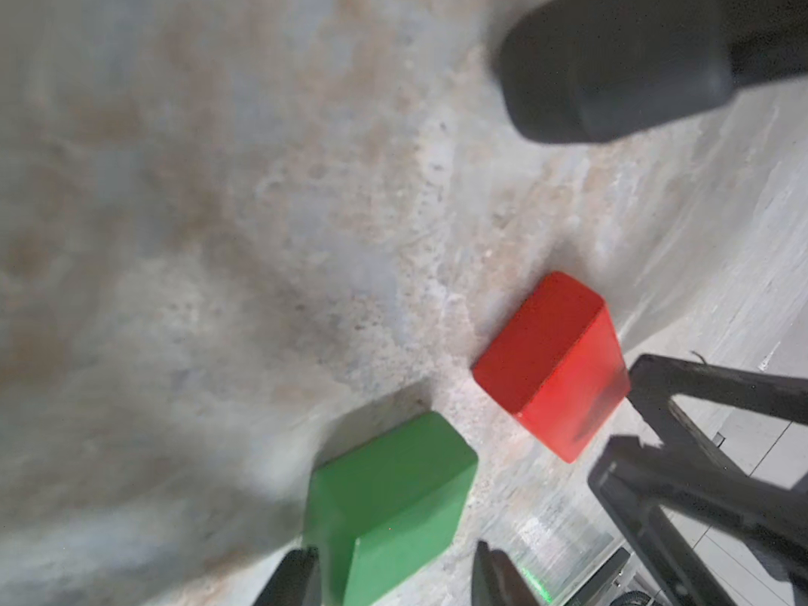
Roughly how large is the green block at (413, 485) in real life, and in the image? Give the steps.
Real size ≈ 3.3 cm
Edge pixels: (322, 553), (468, 445)
Apparent size = √((468 - 322)² + (553 - 445)²) = 182 px
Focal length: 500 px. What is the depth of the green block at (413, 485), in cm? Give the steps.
Distance = focal length × real size / apparent size = 500 × 3.3 / 182 = 9.1 cm
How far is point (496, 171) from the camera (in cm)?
8.1
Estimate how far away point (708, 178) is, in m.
0.145
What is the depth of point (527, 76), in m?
0.064
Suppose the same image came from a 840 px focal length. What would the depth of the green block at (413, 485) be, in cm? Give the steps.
Distance = focal length × real size / apparent size = 840 × 3.3 / 182 = 15.2 cm
